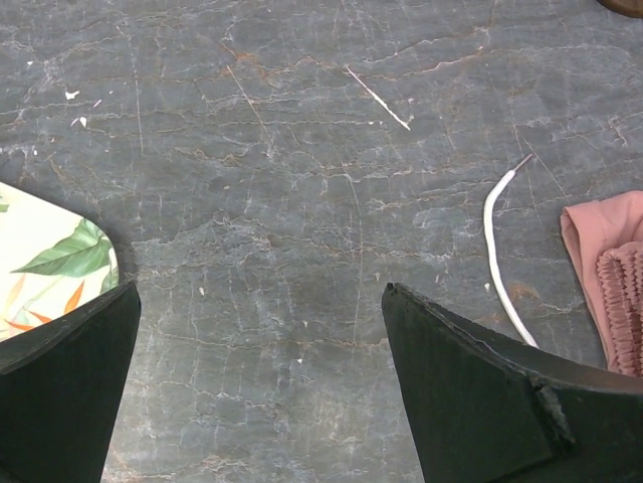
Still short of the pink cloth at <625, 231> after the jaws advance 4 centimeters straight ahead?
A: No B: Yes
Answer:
B
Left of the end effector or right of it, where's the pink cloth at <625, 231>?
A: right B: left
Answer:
A
